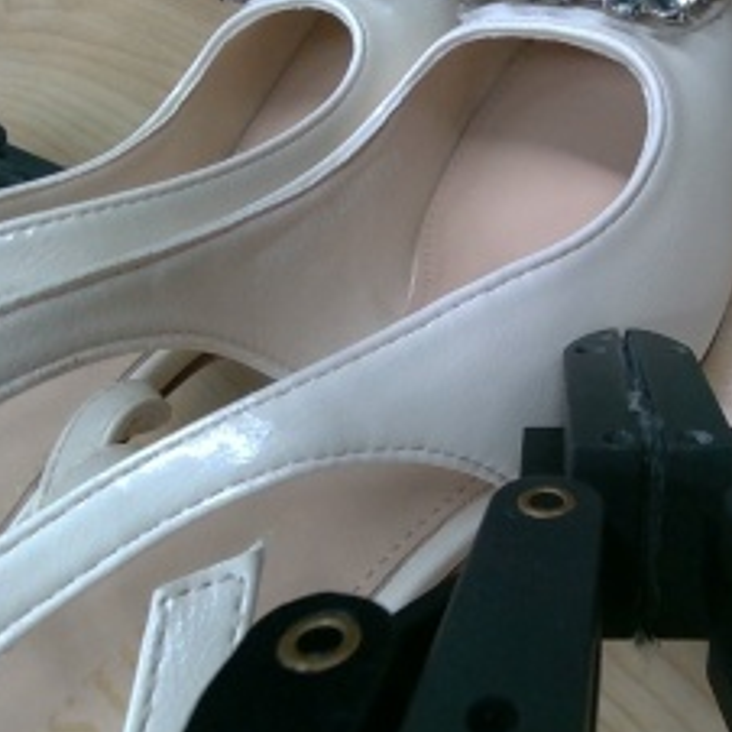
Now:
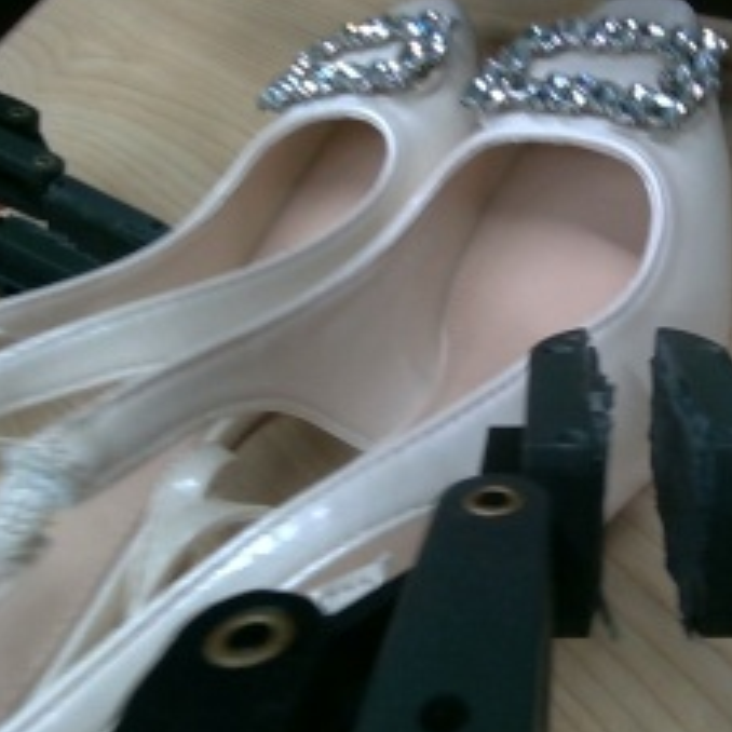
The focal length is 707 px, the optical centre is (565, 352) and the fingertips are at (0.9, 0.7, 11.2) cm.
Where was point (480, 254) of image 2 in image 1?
[460, 173]
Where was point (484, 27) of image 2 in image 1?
out of view
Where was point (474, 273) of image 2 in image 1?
[452, 196]
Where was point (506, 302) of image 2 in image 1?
[482, 228]
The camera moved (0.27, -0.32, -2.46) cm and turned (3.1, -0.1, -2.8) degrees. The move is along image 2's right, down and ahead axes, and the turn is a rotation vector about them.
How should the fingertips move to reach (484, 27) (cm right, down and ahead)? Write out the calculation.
In image 1: out of view, so can't triangulate
Depth ≈ 25.2 cm
Right of the camera = (x - centre x) × depth / focal length = (484 - 565) × 25.2 / 707 = -2.9 cm
Down from the camera = (y - centre y) × depth / focal length = (27 - 352) × 25.2 / 707 = -11.6 cm
From the fingertips = (right, down, depth) - fingertips = (-2.9, -11.6, 25.2) - (0.9, 0.7, 11.2) = (-3.8, -12.3, 14.0) cm
Is that point where the fingertips would close? no
